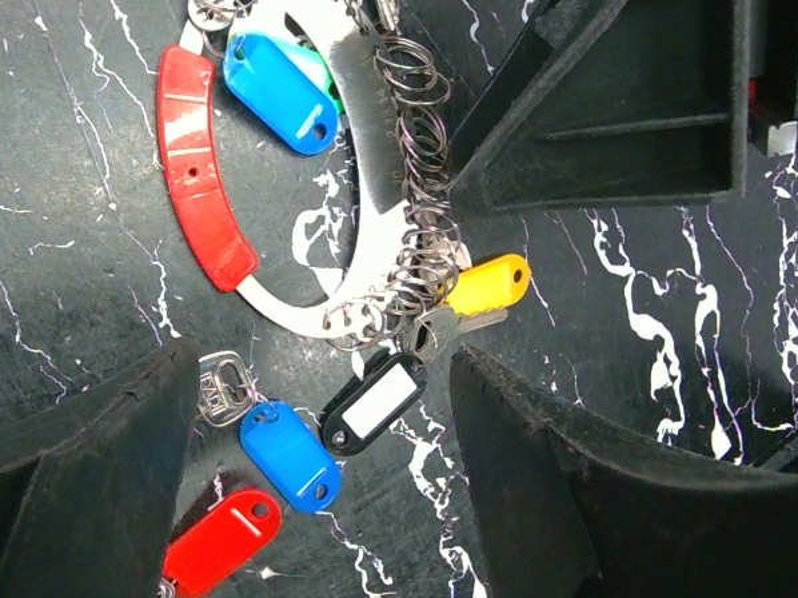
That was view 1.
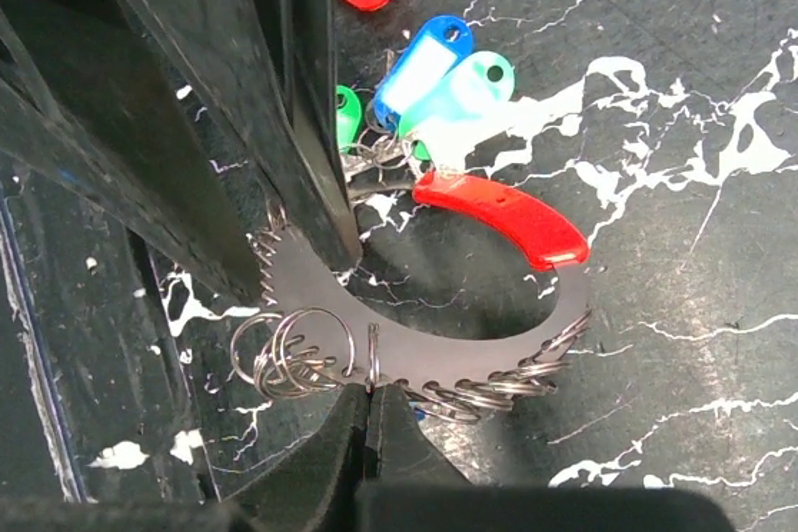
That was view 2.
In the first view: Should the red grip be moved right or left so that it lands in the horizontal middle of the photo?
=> right
